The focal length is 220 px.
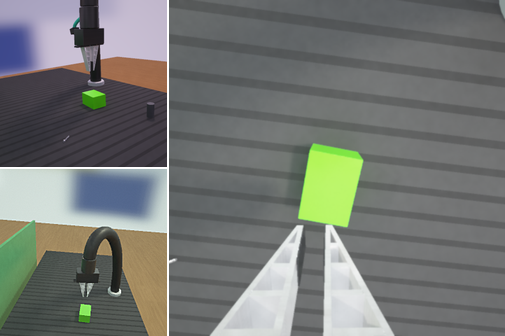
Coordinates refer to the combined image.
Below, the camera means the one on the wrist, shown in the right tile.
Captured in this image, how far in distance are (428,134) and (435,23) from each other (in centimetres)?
12.3

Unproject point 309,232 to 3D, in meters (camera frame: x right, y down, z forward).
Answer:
(-0.040, 0.091, 0.309)

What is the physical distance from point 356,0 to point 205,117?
8.70 inches

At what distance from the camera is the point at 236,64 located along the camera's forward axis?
251 millimetres

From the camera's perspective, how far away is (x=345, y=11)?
242 millimetres

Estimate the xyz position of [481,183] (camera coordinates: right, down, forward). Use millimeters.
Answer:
(193, 20, 298)

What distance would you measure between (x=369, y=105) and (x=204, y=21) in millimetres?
209

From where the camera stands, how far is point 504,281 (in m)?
0.340

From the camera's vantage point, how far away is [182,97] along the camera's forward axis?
0.258 meters

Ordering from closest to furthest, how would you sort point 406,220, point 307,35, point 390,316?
point 307,35
point 406,220
point 390,316

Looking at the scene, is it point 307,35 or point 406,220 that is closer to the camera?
point 307,35

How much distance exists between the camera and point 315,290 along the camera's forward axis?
13.17 inches

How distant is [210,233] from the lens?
0.999ft

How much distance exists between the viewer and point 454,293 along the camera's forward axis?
1.126 feet

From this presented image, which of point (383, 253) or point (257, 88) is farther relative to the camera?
point (383, 253)

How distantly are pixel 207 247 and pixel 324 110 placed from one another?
25.7cm

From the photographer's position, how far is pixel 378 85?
26.2cm
